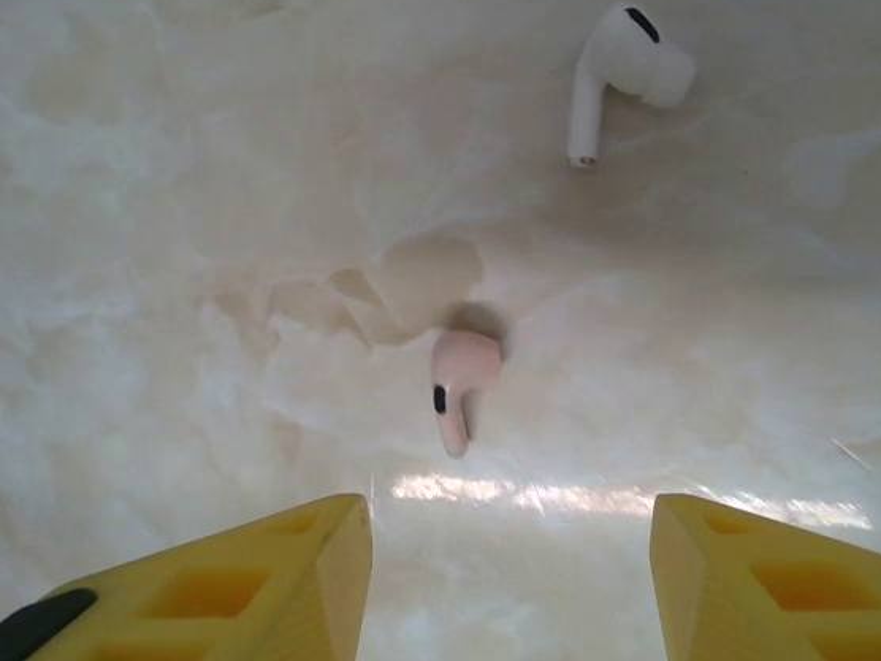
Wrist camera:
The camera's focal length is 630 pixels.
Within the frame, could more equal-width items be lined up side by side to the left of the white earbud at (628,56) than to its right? yes
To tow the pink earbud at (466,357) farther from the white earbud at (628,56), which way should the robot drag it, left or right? left
